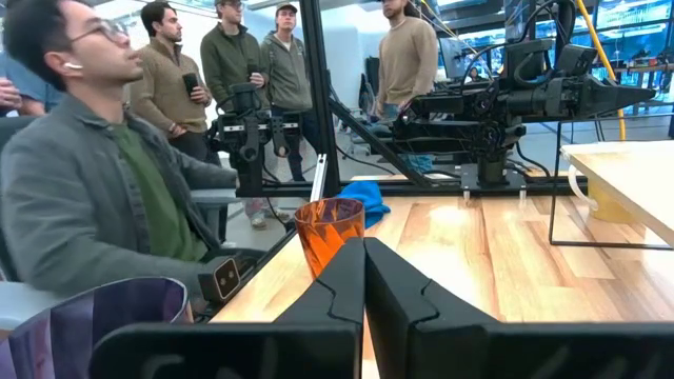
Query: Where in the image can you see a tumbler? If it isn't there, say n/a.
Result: 95,326
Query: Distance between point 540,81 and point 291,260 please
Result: 502mm
